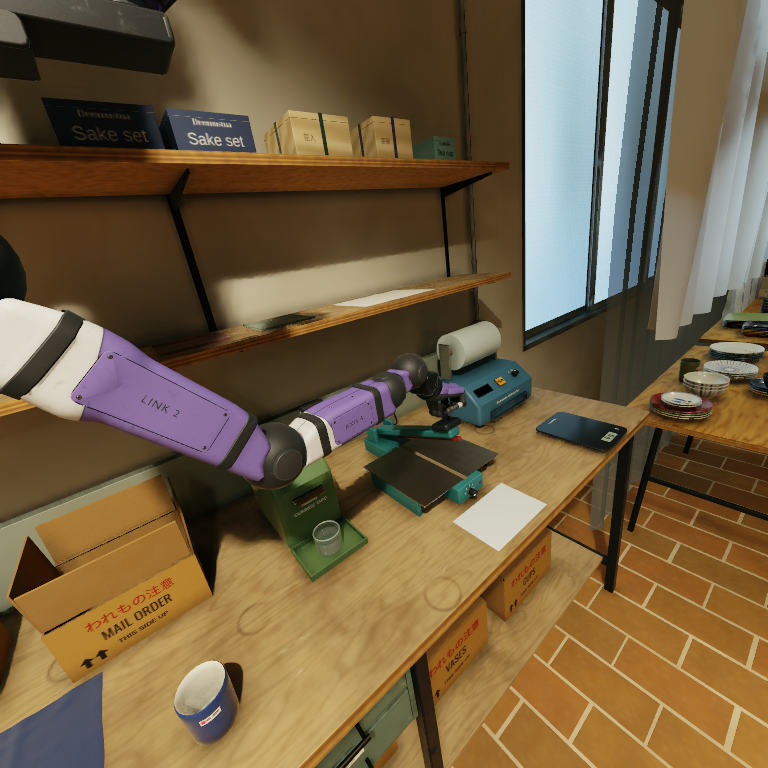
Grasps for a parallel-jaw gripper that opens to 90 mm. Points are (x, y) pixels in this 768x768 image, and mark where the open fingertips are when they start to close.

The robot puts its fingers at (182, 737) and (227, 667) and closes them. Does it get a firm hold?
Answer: Yes

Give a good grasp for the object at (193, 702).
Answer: [[175, 729], [235, 673]]

